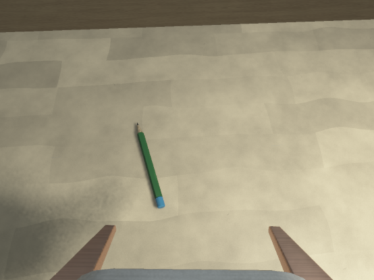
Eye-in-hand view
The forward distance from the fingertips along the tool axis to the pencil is sixteen centimetres.
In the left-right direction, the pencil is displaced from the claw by five centimetres left.
